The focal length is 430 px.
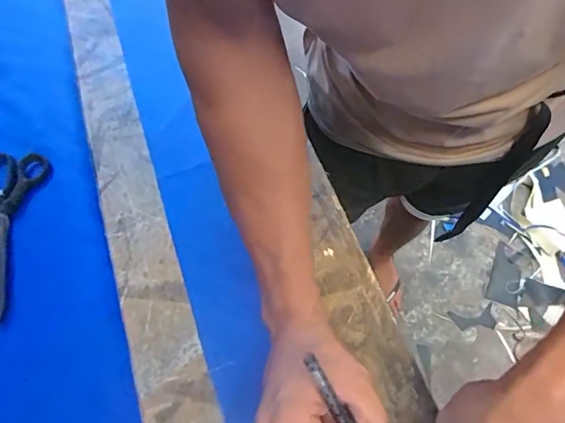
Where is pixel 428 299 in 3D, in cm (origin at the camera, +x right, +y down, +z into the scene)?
(43.5, 25.8, 123.4)

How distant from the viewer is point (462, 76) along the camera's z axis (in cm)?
29.0

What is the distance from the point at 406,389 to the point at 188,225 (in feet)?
0.884

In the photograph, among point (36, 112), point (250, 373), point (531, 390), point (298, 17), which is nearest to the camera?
point (531, 390)

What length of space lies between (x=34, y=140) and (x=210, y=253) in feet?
1.157

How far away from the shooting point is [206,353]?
41.2cm

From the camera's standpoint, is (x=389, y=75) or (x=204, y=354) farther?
(x=204, y=354)

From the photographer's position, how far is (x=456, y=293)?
1225mm

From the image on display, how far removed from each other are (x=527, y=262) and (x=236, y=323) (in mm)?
1113

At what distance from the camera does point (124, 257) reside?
0.469 metres

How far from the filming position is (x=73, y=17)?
0.625 metres

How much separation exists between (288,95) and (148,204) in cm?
22.9

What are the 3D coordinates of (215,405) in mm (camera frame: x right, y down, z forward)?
(-56, 172, 396)

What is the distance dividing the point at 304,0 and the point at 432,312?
1.115 metres

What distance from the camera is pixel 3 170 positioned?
542 millimetres

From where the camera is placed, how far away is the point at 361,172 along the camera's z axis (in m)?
0.615

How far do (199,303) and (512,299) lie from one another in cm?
107.0

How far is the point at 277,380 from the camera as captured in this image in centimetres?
32.5

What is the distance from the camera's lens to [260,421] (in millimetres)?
317

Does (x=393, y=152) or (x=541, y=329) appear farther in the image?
(x=541, y=329)

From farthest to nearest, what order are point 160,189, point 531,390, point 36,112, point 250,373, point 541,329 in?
point 541,329 > point 36,112 > point 160,189 > point 250,373 > point 531,390

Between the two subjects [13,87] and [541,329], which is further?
[541,329]

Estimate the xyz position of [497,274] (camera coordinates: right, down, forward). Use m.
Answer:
(0.638, 0.187, 1.217)
